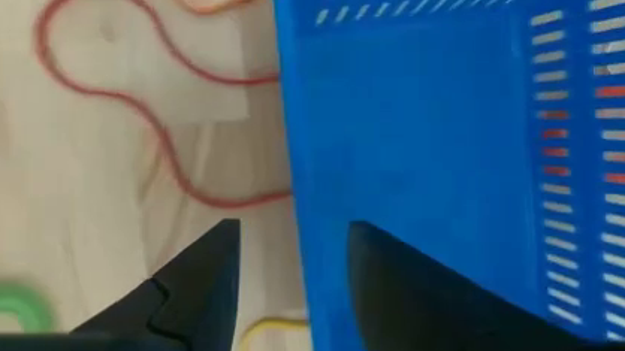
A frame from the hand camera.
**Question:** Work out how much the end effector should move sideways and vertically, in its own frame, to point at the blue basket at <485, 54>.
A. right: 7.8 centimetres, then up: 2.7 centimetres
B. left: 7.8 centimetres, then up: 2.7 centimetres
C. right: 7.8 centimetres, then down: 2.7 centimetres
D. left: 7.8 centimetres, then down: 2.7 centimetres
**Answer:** A.

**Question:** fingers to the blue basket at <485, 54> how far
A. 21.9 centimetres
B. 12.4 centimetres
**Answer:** B.

